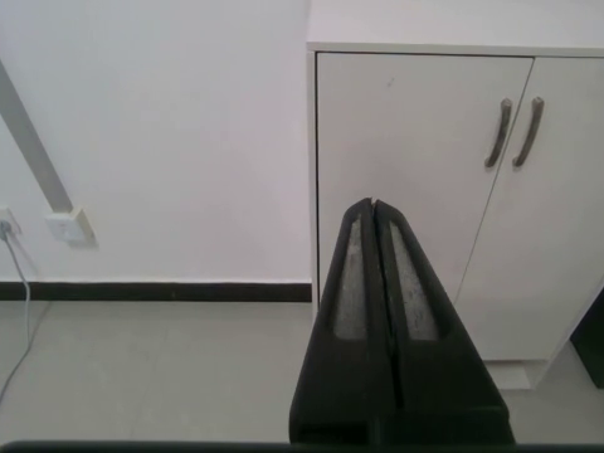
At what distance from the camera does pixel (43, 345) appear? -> about 108.3cm
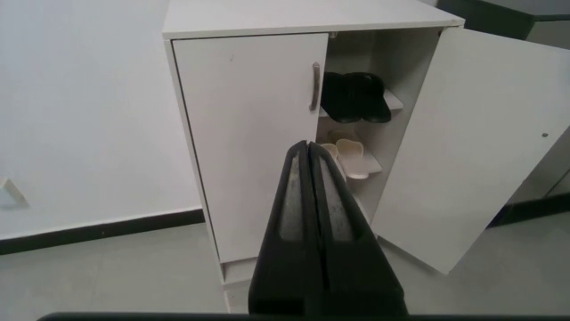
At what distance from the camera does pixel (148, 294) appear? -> about 89.6cm
